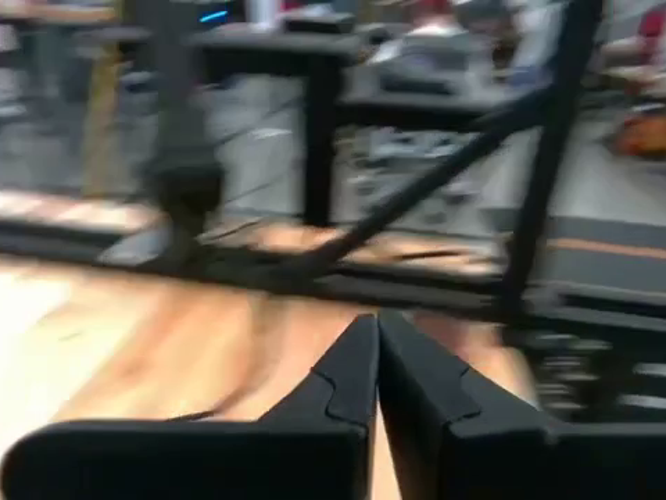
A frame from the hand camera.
lens-to-spot at (383, 335) distance:
9.0 cm
farther item, the spot at (193, 260) vs the spot at (415, 229):
the spot at (415, 229)
farther of the spot at (61, 377) and the spot at (454, 304):
the spot at (454, 304)
camera distance difference the spot at (297, 82) vs the spot at (321, 264):
32.1 cm
the spot at (415, 229)–the spot at (321, 264) distance:
212.9 cm
spatial distance the spot at (383, 335) to the spot at (297, 82):
79.0 cm
